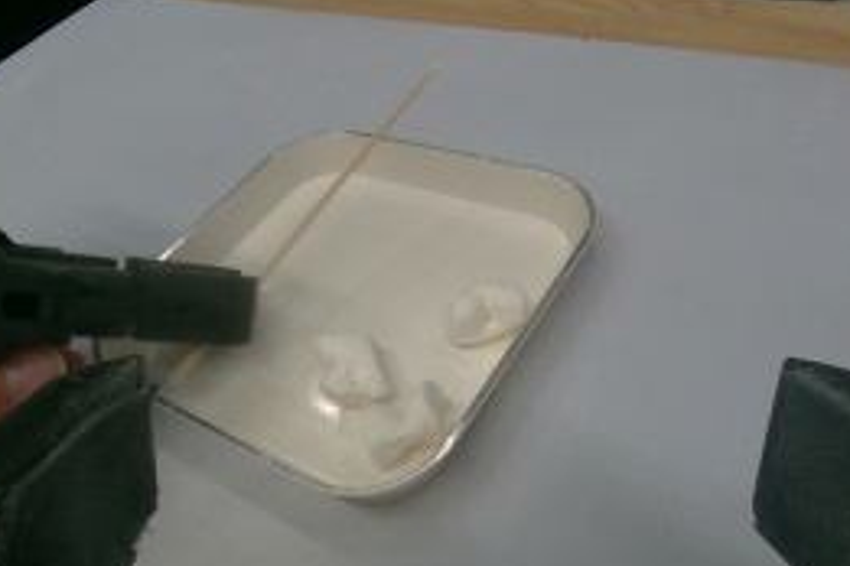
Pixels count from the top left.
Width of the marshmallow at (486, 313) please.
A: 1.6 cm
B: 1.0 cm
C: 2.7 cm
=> C
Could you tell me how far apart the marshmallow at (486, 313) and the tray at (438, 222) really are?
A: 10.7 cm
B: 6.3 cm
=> B
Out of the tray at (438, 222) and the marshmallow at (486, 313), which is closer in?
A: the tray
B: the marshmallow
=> B
